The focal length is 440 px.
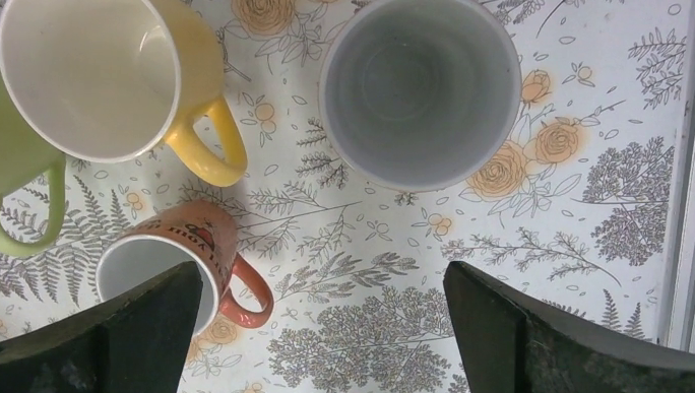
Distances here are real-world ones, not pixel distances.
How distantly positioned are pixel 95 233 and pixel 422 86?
257mm

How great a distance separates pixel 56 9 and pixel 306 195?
0.174m

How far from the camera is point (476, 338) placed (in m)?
0.120

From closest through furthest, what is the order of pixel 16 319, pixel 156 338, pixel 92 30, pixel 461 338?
pixel 156 338
pixel 461 338
pixel 92 30
pixel 16 319

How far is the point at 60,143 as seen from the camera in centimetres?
19.2

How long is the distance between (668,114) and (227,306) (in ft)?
0.970

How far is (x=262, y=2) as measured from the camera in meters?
0.267

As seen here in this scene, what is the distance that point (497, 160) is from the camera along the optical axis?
29.5cm

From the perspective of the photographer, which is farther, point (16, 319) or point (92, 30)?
point (16, 319)

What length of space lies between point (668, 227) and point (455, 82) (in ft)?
0.621

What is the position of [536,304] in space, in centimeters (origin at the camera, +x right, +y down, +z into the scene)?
(4.3, 2.4, 10.0)

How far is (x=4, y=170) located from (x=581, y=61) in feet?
1.097

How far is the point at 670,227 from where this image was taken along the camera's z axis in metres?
0.308

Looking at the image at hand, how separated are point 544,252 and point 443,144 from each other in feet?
0.470

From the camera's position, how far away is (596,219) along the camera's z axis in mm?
307

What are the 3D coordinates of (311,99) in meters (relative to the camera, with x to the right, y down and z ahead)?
(-0.024, -0.063, 0.286)

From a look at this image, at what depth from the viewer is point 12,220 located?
316mm

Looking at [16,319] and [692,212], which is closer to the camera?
[692,212]

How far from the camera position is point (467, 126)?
22.1cm

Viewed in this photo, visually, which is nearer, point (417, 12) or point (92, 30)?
point (417, 12)

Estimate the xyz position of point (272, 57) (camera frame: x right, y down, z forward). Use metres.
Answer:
(-0.047, -0.087, 0.277)

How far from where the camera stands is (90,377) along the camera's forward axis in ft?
0.253

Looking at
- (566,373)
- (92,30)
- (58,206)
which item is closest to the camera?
(566,373)
